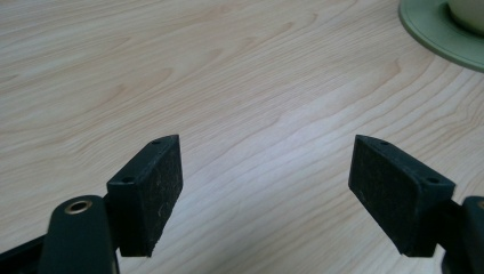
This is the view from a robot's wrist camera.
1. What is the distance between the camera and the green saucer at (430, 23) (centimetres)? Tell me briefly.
Its depth is about 25.0 cm.
